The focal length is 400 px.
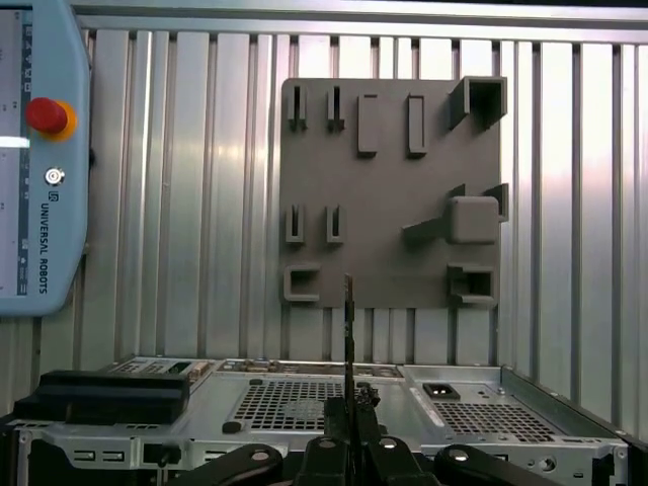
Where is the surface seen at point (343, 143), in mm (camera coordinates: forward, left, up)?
(378, -20, 99)

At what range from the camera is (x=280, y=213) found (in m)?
0.38

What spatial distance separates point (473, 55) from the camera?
1.274 feet

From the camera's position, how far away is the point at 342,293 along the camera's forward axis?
375 millimetres

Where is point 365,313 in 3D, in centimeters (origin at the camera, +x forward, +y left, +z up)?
(38.1, -4.0, -6.1)

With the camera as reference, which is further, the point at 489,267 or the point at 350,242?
the point at 350,242

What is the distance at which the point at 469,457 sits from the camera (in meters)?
0.11

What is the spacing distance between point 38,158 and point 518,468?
0.41 meters

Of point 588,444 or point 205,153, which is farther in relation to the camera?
point 205,153

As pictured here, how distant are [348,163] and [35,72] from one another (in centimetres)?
28.9

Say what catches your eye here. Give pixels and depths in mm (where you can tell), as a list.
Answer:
- ram (349, 324)
- slatted table (183, 203): 381 mm
- teach pendant (35, 152): 349 mm

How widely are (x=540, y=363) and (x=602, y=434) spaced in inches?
5.98

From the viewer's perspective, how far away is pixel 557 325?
1.241ft

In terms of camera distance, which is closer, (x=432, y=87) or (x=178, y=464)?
(x=178, y=464)

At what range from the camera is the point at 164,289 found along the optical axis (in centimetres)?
37.9

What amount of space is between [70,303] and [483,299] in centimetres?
37.7

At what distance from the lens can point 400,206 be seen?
37.6 centimetres

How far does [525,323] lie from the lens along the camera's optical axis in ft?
1.24
